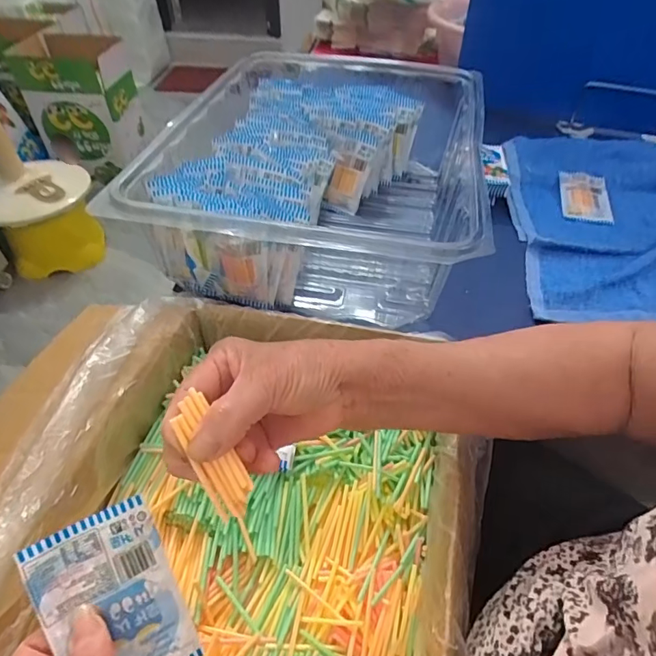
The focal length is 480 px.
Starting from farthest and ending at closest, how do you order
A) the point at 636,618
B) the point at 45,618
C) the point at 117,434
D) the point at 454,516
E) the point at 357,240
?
the point at 357,240
the point at 117,434
the point at 454,516
the point at 45,618
the point at 636,618

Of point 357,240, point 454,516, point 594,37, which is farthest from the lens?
point 594,37

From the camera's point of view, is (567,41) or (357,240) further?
(567,41)

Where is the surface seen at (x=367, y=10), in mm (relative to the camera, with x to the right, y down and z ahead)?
(90, -718, 1083)

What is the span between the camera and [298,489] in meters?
0.413

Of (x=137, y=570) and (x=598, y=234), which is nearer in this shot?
(x=137, y=570)

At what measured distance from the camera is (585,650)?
0.774 ft

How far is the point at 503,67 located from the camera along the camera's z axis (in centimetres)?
93.0

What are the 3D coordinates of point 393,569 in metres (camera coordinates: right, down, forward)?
(0.051, 0.186, 0.370)

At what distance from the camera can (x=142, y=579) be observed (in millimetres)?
268

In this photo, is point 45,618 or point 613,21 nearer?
point 45,618

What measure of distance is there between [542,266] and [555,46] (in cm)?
47.2

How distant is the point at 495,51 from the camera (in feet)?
2.864

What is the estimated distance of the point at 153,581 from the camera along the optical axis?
0.890 ft

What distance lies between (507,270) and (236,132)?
392 mm

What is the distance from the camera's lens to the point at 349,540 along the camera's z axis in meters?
0.389

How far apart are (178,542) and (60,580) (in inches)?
5.91

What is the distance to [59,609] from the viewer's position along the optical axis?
9.97 inches

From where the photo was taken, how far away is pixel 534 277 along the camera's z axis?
22.40 inches

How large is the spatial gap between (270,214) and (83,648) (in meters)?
0.373

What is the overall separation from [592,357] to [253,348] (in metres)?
0.221

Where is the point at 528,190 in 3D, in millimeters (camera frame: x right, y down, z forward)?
(290, -198, 693)

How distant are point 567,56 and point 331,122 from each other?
0.479m
